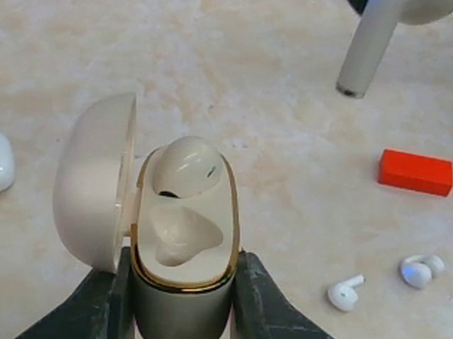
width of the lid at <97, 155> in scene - 1.4 cm
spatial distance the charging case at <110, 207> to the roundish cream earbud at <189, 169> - 2.8 cm
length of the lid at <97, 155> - 3.6 cm
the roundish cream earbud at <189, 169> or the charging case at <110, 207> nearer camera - the charging case
